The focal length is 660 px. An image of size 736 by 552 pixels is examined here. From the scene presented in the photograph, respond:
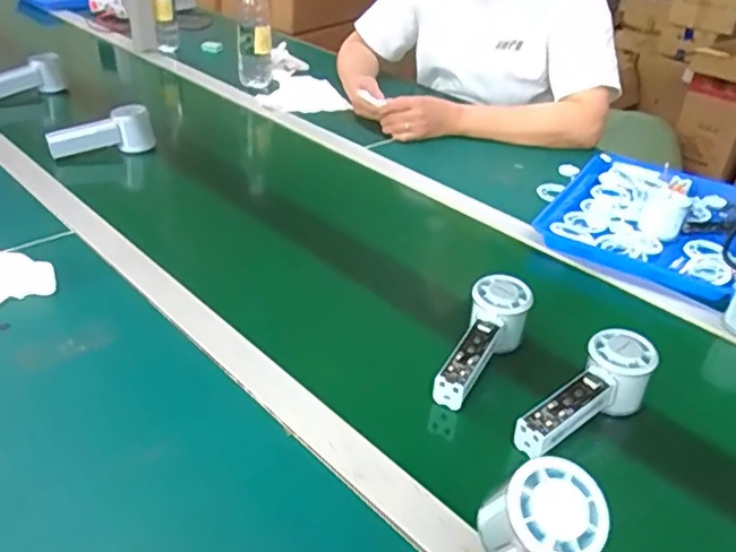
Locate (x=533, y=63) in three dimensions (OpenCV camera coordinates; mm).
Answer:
(309, -396, 1233)

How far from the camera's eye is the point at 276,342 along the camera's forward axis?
102.4 centimetres

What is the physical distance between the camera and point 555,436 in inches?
21.12

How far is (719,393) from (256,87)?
0.999 m

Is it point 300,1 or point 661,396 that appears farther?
point 300,1

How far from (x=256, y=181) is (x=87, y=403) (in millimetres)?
1049

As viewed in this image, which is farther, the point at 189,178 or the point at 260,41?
the point at 189,178

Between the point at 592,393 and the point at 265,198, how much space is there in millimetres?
1161

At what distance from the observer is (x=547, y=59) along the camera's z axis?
1215 mm

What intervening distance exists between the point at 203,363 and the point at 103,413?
9.8 centimetres

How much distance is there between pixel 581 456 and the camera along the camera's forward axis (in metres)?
0.593

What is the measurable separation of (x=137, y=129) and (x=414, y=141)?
0.446 meters

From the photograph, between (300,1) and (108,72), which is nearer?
(108,72)

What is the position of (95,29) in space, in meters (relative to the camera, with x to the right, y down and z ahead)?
(-0.677, -0.612, 1.646)

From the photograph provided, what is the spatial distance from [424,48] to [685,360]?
0.845m

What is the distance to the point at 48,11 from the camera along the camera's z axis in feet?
5.710

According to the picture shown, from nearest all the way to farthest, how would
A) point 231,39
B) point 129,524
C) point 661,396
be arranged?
point 129,524 → point 661,396 → point 231,39

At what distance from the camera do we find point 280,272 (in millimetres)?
1024

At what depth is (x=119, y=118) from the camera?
39.39 inches

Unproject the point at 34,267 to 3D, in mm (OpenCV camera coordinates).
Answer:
(-353, -9, 700)

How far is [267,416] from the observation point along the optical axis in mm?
558

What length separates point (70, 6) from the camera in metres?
1.832

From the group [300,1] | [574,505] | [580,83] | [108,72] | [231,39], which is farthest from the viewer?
[300,1]
